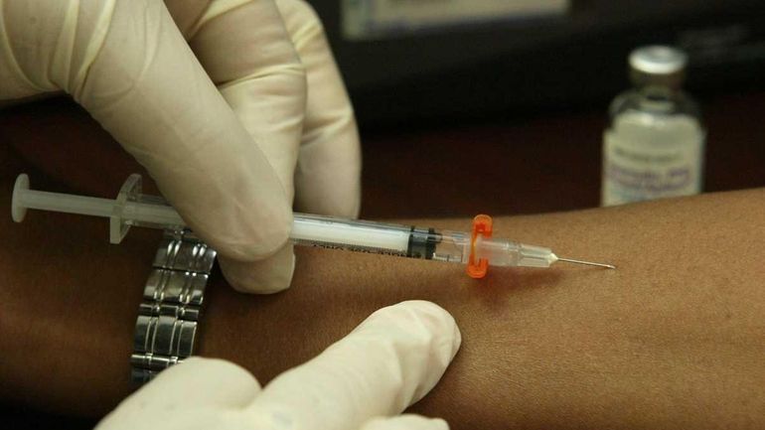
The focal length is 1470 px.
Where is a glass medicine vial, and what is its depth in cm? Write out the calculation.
Position in the image: (653, 133)
Edge pixels: (645, 199), (665, 48)
Size in pixels = √((665 − 645)² + (199 − 48)²) = 152 px
Real size ≈ 4.0 cm
Distance from the camera = focal length × real size / size in pixels = 1470 × 4.0 / 152 = 38.7 cm
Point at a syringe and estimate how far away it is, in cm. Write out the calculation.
Position in the image: (309, 228)
Edge pixels: (16, 199), (612, 268)
Size in pixels = √((612 − 16)² + (268 − 199)²) = 600 px
Real size ≈ 12.5 cm
Distance from the camera = focal length × real size / size in pixels = 1470 × 12.5 / 600 = 30.6 cm
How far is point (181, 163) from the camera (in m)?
0.30
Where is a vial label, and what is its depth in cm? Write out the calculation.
Position in the image: (651, 167)
Edge pixels: (603, 173), (701, 159)
Size in pixels = √((701 − 603)² + (173 − 159)²) = 99 px
Real size ≈ 2.6 cm
Distance from the camera = focal length × real size / size in pixels = 1470 × 2.6 / 99 = 38.6 cm
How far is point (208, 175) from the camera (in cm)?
29.8
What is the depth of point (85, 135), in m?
0.39
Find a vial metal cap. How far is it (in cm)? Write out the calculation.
Position in the image: (658, 60)
Edge pixels: (629, 60), (687, 61)
Size in pixels = √((687 − 629)² + (61 − 60)²) = 58 px
Real size ≈ 1.5 cm
Distance from the camera = focal length × real size / size in pixels = 1470 × 1.5 / 58 = 38.0 cm
